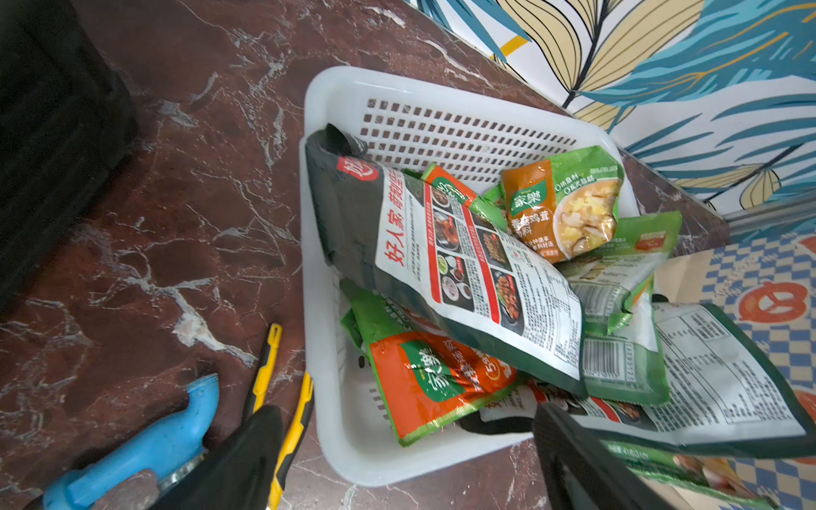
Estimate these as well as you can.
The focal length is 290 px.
To line up with the red logo near 358,168, the gripper must shift left.
With the gripper as reference, the basket near 420,123 sits to the right.
Pointing the fingers straight at the packet near 562,192 calls for a shift of 0.17 metres right and 0.00 metres up.
In the gripper's forward direction, the gap from the tips to the red logo near 358,168 measures 0.12 metres.
The camera is separated from the basket near 420,123 by 0.27 metres.
The packet near 562,192 appears at a camera distance of 0.32 metres.
In the eye-in-hand camera, the up/down gap between the gripper's aim and the red logo near 358,168 is 0.05 metres up.
